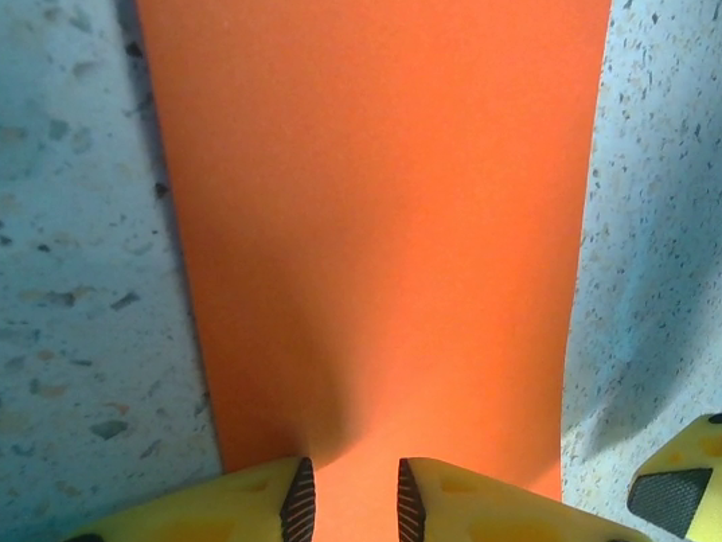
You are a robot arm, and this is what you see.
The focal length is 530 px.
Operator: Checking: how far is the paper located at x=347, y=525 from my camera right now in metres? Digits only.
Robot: 0.105
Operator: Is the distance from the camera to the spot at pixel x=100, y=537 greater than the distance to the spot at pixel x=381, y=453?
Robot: no
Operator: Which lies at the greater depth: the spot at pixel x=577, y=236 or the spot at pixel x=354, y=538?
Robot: spot at pixel x=577, y=236
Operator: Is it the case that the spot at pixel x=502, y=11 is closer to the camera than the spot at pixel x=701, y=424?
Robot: yes
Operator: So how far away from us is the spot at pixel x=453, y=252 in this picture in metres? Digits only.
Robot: 0.102
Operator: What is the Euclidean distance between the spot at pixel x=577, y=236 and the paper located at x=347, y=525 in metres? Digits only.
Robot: 0.087
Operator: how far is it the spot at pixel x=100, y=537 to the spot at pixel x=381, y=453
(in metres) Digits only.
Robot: 0.057
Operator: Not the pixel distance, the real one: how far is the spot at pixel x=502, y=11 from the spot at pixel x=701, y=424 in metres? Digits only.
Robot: 0.158
